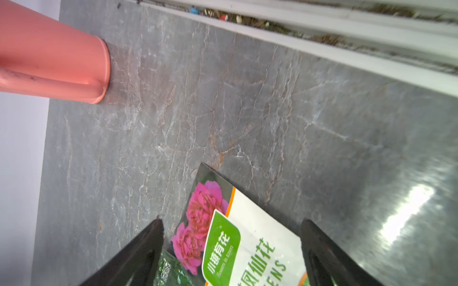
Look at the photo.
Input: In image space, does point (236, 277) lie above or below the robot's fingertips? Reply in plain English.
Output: Point (236, 277) appears below the robot's fingertips in the image.
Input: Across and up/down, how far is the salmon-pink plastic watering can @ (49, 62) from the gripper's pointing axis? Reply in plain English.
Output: The alignment correction needed for the salmon-pink plastic watering can @ (49, 62) in the end effector's frame is 8.0 in to the left and 3.1 in up.
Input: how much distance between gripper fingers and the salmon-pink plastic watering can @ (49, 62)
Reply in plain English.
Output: Measured from the fingertips, the salmon-pink plastic watering can @ (49, 62) is 10.0 in away.
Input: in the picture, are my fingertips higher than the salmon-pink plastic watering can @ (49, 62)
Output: No.
